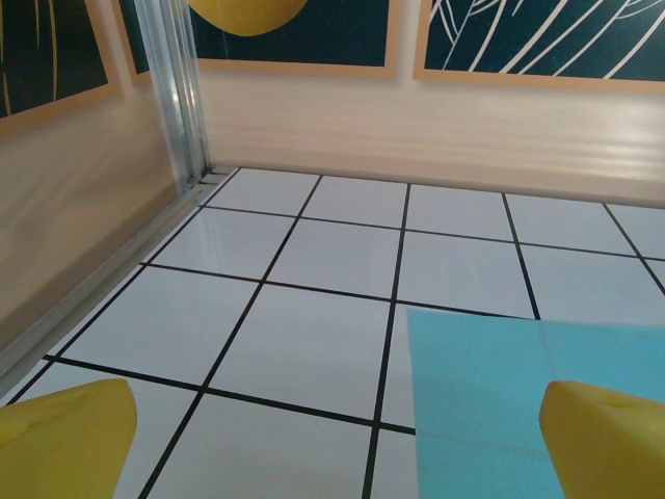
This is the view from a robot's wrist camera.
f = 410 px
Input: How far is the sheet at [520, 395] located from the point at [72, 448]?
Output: 227 millimetres
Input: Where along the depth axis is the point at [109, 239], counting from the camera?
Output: 418 millimetres
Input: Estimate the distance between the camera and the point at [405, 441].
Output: 210 millimetres
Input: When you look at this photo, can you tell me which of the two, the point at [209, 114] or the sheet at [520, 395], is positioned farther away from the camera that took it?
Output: the point at [209, 114]
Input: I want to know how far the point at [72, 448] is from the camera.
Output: 73 millimetres
